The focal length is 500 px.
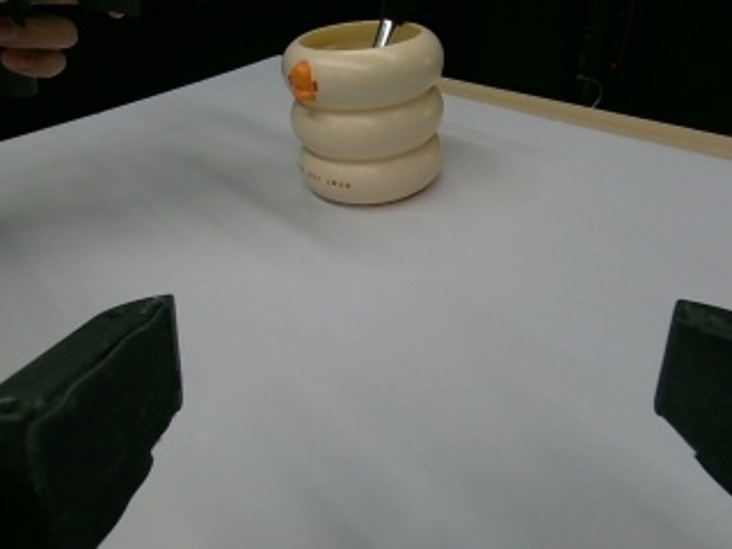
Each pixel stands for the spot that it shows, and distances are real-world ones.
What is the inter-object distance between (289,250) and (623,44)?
1.54m

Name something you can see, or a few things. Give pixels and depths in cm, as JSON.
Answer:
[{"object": "cream ringed holder", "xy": [367, 108], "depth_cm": 29.3}]

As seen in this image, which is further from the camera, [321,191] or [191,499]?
[321,191]

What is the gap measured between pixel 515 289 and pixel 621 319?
51 mm

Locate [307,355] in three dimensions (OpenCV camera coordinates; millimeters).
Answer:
(-27, 38, 234)

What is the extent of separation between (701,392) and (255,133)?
0.44 metres

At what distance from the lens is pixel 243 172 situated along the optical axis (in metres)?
0.40

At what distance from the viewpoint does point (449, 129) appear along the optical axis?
42.7 centimetres

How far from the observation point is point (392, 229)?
31.2cm

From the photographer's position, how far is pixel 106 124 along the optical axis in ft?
1.70

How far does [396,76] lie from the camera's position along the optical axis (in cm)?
28.5

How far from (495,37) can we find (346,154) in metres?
1.32

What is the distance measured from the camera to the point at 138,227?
1.124 ft

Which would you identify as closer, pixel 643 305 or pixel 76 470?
pixel 76 470

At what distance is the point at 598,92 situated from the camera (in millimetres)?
1521

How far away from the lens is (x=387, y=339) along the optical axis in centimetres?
23.7

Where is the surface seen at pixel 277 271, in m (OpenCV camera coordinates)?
(-0.051, -0.002, 0.288)

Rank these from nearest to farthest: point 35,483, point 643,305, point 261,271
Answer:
point 35,483, point 643,305, point 261,271
